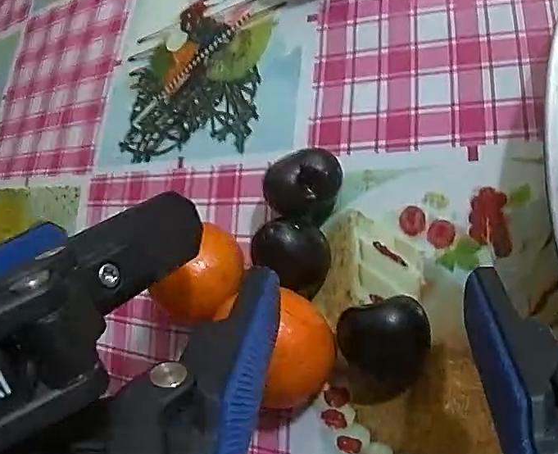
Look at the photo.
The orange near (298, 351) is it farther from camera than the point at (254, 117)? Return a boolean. false
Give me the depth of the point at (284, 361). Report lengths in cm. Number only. 14.2
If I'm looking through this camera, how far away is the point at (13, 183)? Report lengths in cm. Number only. 28.4
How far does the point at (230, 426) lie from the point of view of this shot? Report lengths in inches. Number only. 3.1
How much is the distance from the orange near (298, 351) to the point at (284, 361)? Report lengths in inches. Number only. 0.2
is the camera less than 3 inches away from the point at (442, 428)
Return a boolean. false
